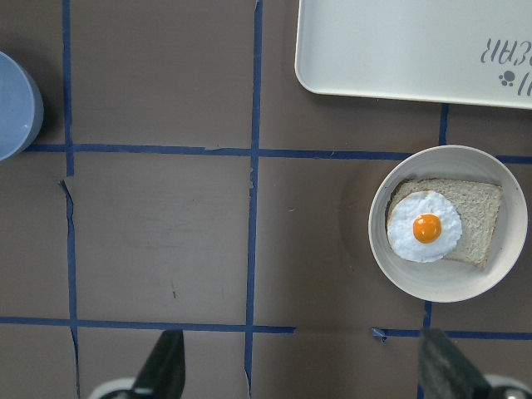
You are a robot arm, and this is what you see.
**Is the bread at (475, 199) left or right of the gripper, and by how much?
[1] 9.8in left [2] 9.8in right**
2

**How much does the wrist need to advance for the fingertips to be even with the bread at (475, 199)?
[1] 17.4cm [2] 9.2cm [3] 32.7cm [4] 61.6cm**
3

